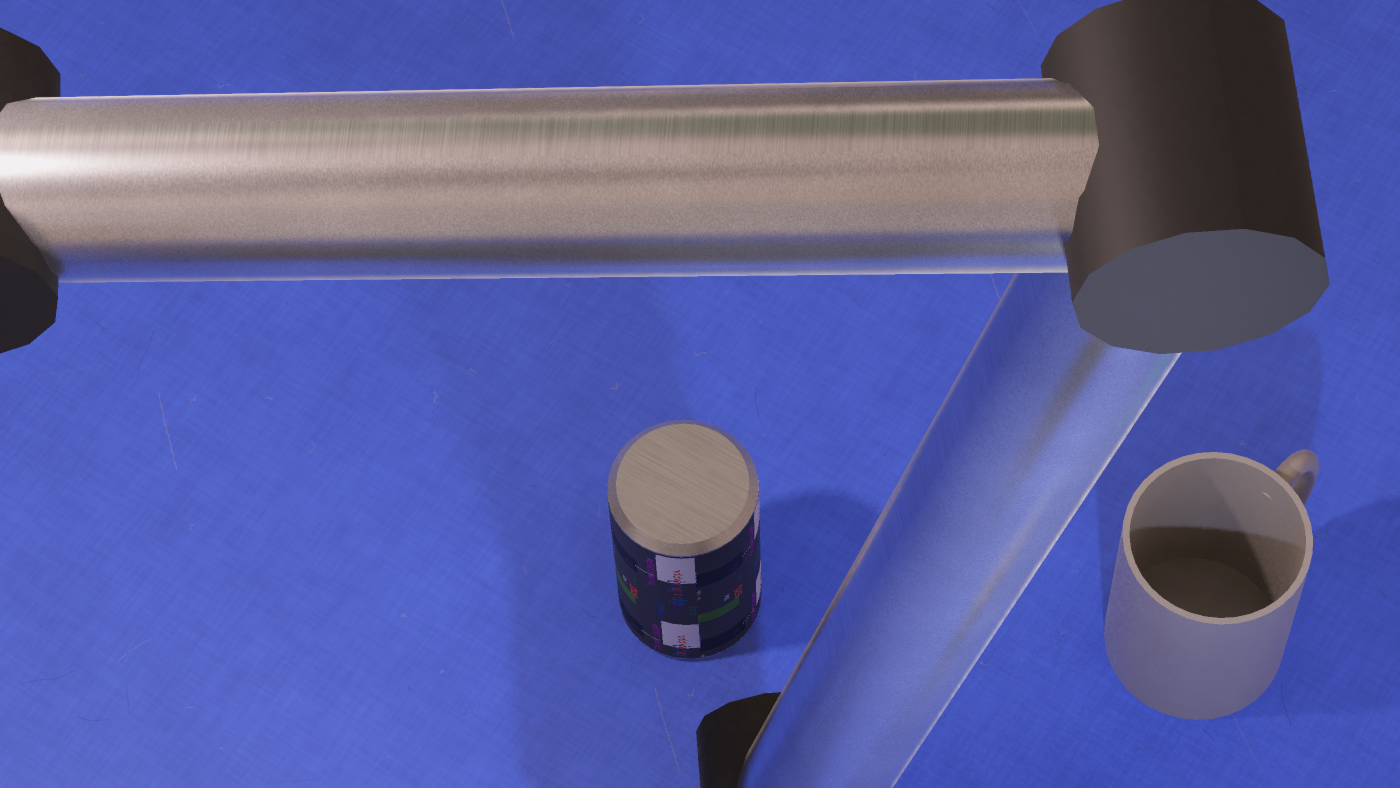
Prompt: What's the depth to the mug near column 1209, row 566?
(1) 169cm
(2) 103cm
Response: 1

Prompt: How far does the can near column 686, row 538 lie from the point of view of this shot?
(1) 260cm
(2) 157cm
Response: 2

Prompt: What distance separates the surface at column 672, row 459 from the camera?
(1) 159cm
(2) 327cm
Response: 1

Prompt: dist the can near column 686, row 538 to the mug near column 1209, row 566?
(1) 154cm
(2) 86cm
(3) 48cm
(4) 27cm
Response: 4

